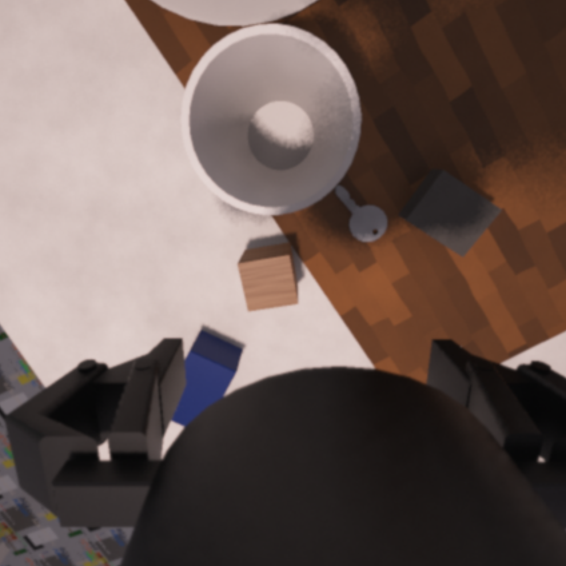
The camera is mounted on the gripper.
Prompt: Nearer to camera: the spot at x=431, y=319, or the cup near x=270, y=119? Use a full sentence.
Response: Of the cup near x=270, y=119 and the spot at x=431, y=319, the one nearer the lens is the cup near x=270, y=119.

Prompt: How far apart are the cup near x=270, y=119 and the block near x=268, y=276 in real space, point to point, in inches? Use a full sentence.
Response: Taking depth into account, the cup near x=270, y=119 and the block near x=268, y=276 are 3.8 in apart.

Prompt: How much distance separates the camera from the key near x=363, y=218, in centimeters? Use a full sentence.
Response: Looking through the camera, the key near x=363, y=218 is about 22.9 cm away.

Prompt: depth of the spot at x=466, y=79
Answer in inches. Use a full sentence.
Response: The spot at x=466, y=79 has a depth from the camera of 7.9 in.

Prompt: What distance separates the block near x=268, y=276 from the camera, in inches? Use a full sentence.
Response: From the lens, the block near x=268, y=276 is about 8.5 in away.

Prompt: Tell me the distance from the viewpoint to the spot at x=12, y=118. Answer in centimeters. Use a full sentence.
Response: Looking through the camera, the spot at x=12, y=118 is about 21.9 cm away.

